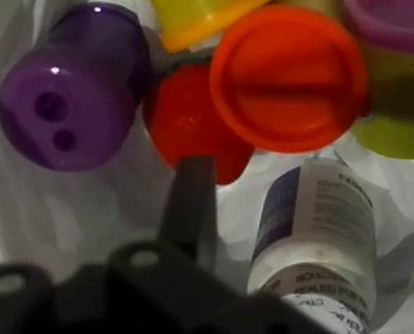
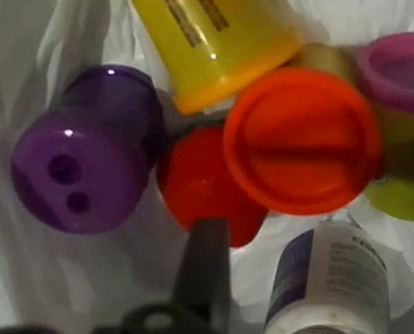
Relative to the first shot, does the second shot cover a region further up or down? up
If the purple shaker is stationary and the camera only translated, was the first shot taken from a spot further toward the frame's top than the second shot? no
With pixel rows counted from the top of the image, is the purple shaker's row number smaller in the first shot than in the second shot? yes
